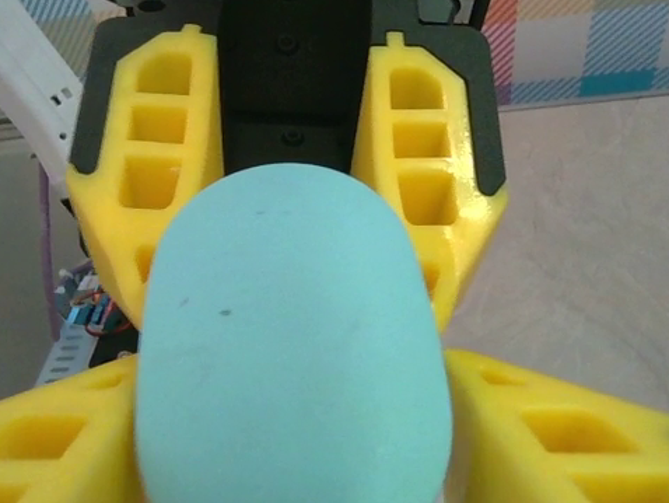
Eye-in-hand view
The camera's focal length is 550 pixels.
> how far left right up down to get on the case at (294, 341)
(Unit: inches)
Roughly 0.1 in left and 0.9 in up.
